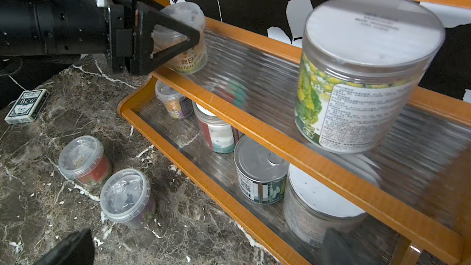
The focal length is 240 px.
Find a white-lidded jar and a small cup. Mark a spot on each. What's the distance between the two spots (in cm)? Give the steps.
White-lidded jar: pixel (360, 71), depth ≈ 15.3 cm
Small cup: pixel (173, 104), depth ≈ 43.3 cm
Offset across the image ≈ 15.8 cm
Depth offset = 43.3 − 15.3 = 28.0 cm
Distance = √(offset across the image² + depth offset²) = √(15.8² + 28.0²) = 32.2 cm
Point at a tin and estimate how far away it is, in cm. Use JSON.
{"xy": [261, 177], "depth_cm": 29.9}
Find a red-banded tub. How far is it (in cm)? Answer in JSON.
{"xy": [214, 129], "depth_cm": 36.3}
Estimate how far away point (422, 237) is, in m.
0.163
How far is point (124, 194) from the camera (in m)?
0.337
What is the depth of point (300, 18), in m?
0.531
